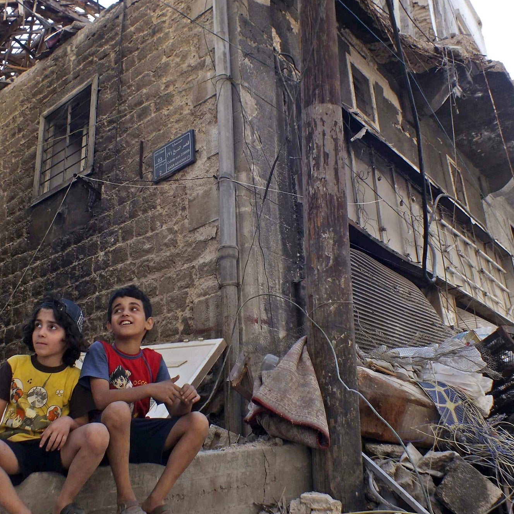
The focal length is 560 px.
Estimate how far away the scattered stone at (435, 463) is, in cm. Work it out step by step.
Opposite edges: (423, 455), (459, 456)
Real size ≈ 22.6 cm
Size in the image = √((459 - 423)² + (456 - 455)²) = 36 px
Depth = focal length · real size / size in the image = 560 · 22.6 / 36 = 351.6 cm
